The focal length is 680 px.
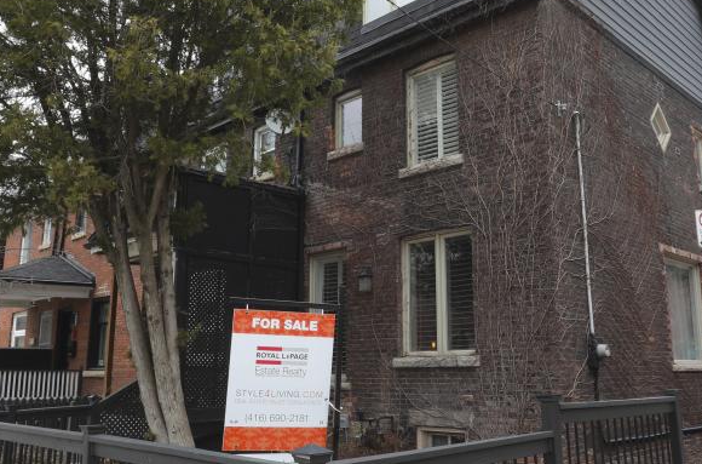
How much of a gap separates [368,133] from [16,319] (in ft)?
43.9

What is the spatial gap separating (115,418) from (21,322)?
1144cm

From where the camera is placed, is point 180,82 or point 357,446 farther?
point 357,446

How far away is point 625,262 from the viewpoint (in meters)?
9.71

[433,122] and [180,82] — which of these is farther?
[433,122]

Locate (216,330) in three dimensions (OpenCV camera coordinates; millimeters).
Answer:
(-2080, 1508, 10498)

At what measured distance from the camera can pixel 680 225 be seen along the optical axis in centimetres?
1152

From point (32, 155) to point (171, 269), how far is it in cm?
210

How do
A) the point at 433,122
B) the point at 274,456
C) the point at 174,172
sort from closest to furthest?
the point at 274,456 → the point at 174,172 → the point at 433,122

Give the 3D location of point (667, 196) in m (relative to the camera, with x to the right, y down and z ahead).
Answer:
(5.29, -0.59, 11.25)

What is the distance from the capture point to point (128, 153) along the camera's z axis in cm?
812

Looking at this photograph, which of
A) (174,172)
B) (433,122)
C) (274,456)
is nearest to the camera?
(274,456)

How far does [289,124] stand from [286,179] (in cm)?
113

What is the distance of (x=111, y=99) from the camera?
7979 millimetres

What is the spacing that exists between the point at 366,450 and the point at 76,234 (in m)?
9.64

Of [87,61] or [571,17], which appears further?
[571,17]

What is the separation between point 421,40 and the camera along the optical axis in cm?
1043

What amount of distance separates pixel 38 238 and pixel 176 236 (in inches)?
435

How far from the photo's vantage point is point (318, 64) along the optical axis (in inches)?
325

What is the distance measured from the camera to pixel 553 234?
858 centimetres

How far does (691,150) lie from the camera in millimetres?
12628

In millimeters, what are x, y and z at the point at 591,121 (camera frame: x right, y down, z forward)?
(3456, -1589, 9683)

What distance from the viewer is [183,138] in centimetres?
808
